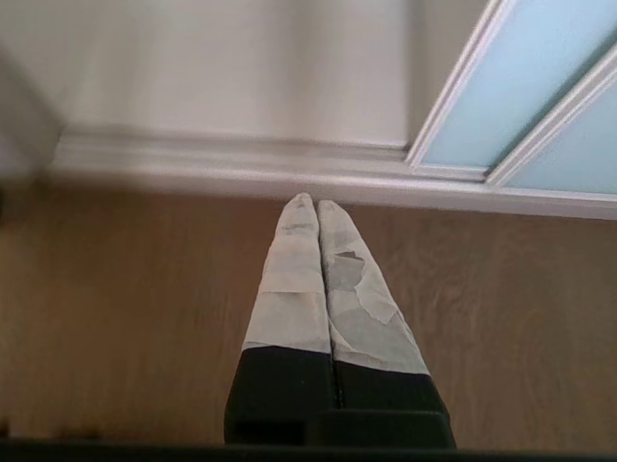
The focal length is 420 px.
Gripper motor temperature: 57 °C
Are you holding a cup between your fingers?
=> No, nothing is held.
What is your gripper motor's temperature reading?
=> My gripper motor's temperature reads 57 °C.
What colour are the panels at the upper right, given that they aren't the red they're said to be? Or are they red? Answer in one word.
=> Blue
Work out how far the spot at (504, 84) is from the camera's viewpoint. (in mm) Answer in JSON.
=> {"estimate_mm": 614}
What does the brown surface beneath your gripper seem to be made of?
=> Wood or wood-look material
